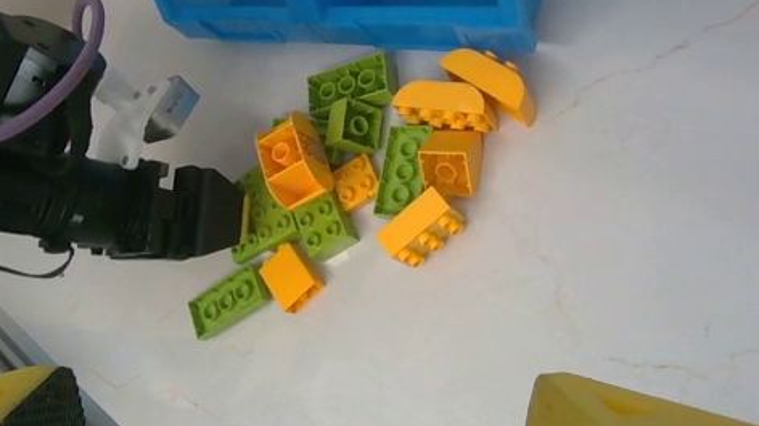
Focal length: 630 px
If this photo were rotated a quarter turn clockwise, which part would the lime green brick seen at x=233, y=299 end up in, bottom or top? top
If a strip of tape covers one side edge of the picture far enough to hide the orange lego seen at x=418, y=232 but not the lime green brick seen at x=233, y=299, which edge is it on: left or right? right
